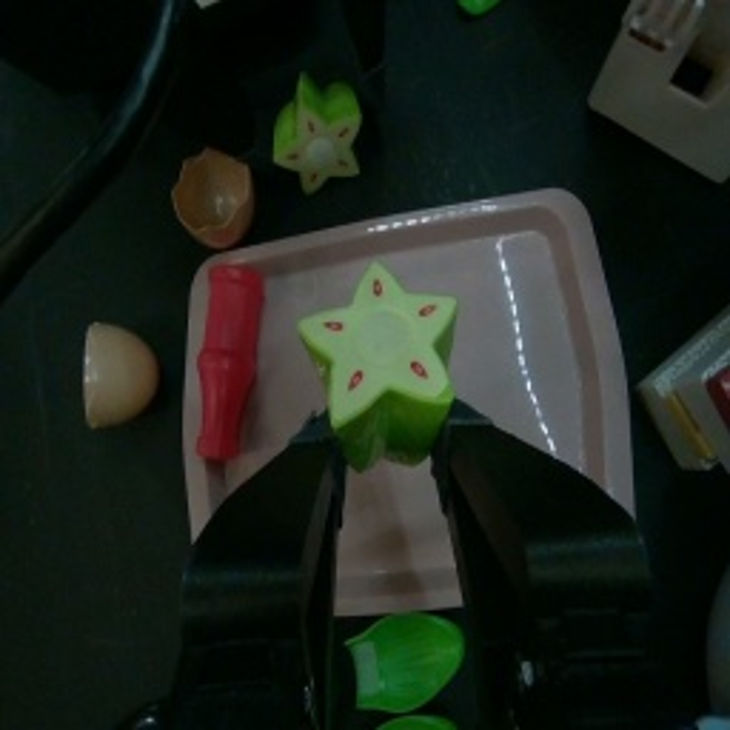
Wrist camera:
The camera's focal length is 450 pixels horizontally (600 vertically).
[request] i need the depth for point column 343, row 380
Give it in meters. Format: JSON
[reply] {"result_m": 0.101}
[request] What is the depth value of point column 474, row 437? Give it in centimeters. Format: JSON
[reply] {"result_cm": 10.7}
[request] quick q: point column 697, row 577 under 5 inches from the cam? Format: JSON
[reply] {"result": false}
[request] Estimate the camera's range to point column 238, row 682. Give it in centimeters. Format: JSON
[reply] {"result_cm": 6.8}
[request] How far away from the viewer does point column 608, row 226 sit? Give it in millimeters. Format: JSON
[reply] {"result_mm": 219}
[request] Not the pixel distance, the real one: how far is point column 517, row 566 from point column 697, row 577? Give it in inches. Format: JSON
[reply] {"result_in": 6.8}
